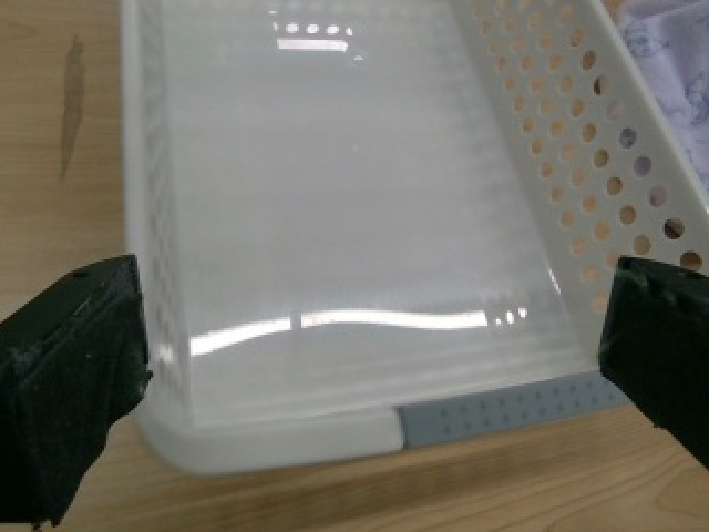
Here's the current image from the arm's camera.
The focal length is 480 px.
**Question:** If you stretched a string from point (315, 182) straight to the basket located at (342, 222), how long would it be in mm?
**Answer:** 26 mm

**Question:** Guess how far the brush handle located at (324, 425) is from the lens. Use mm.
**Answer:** This photo doesn't show any brush handle.

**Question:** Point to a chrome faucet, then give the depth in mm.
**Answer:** There isn't a chrome faucet in this view.

